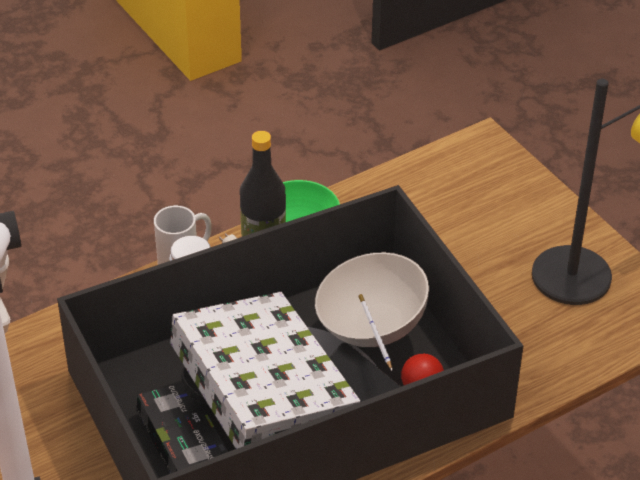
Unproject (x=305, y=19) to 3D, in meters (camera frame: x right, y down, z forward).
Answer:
(-0.039, -0.595, 4.393)

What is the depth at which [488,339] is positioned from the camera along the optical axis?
2.549m

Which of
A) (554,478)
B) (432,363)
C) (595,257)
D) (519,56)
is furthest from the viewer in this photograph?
(519,56)

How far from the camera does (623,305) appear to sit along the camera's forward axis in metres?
2.752

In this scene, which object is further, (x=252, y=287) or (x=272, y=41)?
(x=272, y=41)

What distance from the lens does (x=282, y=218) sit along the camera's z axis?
2697mm

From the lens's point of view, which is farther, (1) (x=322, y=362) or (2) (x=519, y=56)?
(2) (x=519, y=56)

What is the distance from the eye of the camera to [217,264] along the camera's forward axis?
262.6cm

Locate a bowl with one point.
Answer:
[383, 296]

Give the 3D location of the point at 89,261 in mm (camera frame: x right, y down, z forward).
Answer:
(-528, 49, 3729)

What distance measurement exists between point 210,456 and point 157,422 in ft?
0.342

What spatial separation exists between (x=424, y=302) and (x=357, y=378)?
0.159 meters

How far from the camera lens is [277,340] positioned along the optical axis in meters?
2.503

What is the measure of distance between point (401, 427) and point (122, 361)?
49.5 cm

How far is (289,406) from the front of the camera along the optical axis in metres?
2.383

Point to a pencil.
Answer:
(375, 330)

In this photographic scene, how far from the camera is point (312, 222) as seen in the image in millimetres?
2664

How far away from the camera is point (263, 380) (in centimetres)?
242.3

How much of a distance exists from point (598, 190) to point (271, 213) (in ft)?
4.763
